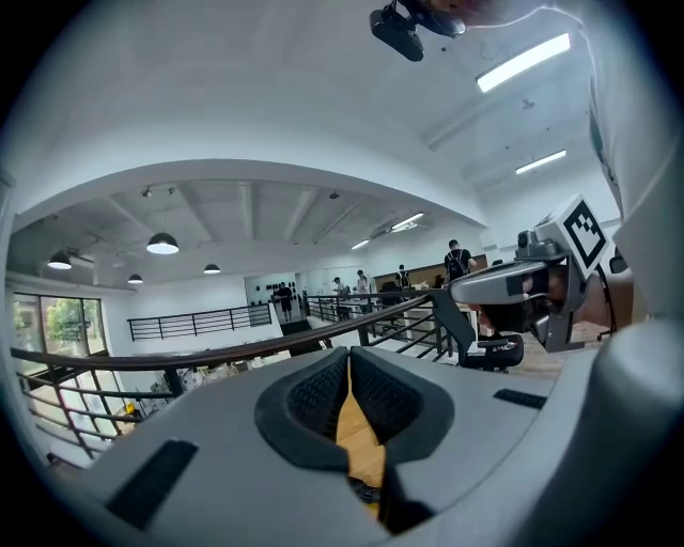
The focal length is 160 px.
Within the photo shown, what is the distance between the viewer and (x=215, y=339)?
4874 millimetres

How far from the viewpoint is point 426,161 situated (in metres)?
2.177

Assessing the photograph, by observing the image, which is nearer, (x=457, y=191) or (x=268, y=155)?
(x=268, y=155)

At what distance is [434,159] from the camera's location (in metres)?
2.375

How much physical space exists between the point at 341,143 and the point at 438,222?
5301 millimetres

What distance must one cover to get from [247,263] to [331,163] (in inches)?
228.62

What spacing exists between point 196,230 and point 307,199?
3.483 meters

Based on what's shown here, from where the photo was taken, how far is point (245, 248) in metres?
5.674

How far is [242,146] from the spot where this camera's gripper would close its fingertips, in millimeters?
1361

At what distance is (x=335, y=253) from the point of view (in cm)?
705.7

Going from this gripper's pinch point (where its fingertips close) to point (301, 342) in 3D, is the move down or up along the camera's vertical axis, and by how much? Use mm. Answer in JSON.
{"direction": "down", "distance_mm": 388}

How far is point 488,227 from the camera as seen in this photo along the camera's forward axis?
3.720 metres

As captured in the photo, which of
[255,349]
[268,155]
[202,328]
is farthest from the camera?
[202,328]

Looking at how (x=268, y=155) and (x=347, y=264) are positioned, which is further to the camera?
(x=347, y=264)

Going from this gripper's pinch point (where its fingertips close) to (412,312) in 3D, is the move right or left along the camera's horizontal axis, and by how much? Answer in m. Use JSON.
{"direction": "right", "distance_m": 1.134}

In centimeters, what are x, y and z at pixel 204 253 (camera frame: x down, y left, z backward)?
(-64.8, 505.3, -483.1)

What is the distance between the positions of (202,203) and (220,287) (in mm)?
3641

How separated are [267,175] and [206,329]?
6.575 metres

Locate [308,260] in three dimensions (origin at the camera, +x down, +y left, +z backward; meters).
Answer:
(-0.495, 1.507, -6.955)

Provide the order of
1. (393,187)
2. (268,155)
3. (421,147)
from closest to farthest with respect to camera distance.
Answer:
(268,155)
(393,187)
(421,147)

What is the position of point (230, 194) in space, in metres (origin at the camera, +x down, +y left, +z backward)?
(-1.756, 2.574, -3.053)

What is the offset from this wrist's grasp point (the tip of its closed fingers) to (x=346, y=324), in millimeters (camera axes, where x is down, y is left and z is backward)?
(323, -21, -999)

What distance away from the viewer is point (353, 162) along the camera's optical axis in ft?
4.310

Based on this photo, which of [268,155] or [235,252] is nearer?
[268,155]

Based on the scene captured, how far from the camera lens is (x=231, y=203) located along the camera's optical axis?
337.8 cm

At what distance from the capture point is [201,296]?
490.1 centimetres

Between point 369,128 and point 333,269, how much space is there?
5.732 m
